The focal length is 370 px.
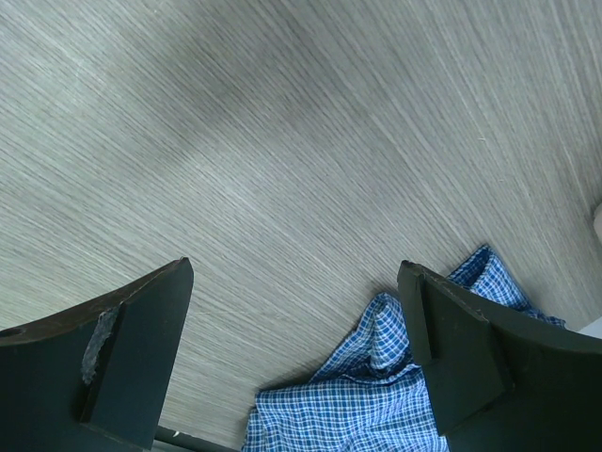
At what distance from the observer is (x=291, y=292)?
10.25 inches

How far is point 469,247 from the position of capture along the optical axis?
0.278m

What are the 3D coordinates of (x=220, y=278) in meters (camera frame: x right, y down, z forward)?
(-0.053, 0.034, 0.239)

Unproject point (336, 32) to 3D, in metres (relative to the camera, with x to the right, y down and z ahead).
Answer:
(0.016, -0.092, 0.175)

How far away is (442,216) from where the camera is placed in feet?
0.834

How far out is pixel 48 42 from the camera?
0.151 m

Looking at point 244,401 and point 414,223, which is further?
point 244,401

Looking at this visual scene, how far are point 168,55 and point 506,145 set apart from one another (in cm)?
20.5

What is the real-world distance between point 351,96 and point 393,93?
0.024 meters

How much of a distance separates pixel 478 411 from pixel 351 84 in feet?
0.516

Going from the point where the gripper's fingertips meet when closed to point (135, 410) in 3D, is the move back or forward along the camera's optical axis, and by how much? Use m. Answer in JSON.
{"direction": "back", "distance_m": 0.049}

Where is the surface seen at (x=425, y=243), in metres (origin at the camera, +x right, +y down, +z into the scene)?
(0.089, 0.013, 0.265)

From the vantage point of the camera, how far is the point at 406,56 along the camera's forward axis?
0.620 ft

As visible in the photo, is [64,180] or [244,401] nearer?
[64,180]

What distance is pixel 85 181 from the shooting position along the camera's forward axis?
0.185 meters

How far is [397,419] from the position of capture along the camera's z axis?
0.331 m

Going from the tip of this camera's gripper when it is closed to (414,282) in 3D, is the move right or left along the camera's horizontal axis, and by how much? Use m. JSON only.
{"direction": "right", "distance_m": 0.044}

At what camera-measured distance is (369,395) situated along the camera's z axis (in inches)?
11.06

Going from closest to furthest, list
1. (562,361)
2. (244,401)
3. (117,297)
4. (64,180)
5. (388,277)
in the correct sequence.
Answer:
(562,361) → (117,297) → (64,180) → (388,277) → (244,401)

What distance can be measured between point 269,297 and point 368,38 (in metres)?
0.171

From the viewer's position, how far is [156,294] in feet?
0.370

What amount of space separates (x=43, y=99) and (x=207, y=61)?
0.242ft

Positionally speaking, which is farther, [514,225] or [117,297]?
[514,225]

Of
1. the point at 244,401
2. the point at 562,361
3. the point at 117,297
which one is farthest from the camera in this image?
the point at 244,401

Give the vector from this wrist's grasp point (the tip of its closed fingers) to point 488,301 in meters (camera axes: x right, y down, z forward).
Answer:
(0.053, 0.002, -0.051)

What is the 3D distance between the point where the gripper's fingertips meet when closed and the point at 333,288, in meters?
0.124

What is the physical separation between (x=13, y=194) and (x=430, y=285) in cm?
19.8
